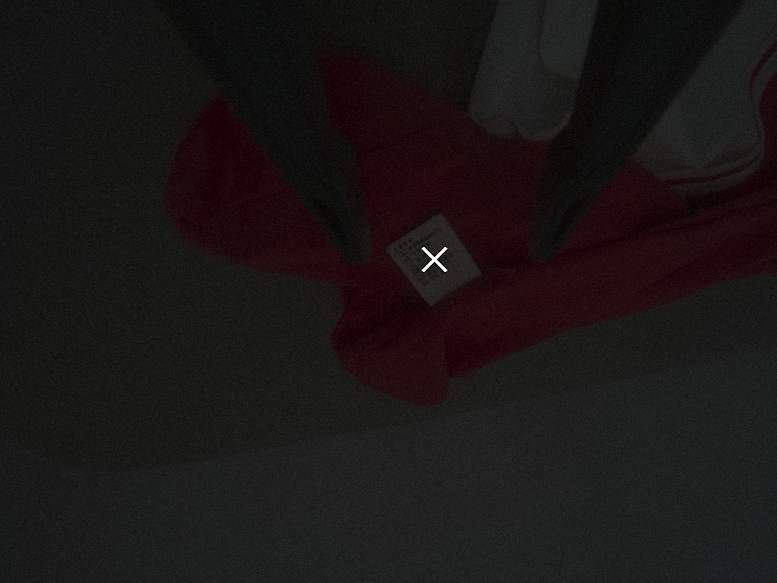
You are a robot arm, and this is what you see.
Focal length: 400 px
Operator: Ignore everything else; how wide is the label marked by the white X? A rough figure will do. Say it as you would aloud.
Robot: Three centimetres.
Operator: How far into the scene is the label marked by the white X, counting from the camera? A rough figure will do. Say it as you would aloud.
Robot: Seventeen centimetres.
